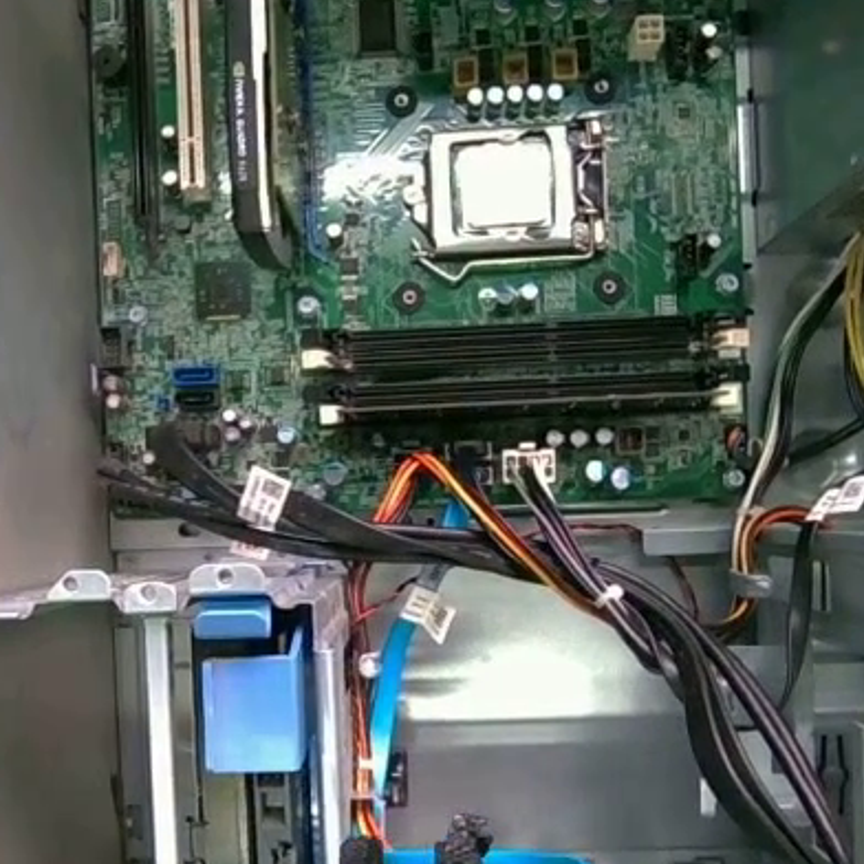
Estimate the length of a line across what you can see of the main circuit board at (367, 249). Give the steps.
Physical size ≈ 24.4 cm
Edges: (99, 254), (740, 244)
Size in the image = √((740 − 99)² + (254 − 244)²) = 641 px
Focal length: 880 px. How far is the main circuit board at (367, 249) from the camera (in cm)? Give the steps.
Distance = focal length × physical size ÷ size in the image = 880 × 24.4 ÷ 641 = 33.5 cm
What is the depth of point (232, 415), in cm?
33.0
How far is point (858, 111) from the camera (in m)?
0.255
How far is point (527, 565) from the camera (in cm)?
28.0
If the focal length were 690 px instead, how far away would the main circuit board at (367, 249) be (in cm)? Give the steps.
Distance = focal length × physical size ÷ size in the image = 690 × 24.4 ÷ 641 = 26.3 cm
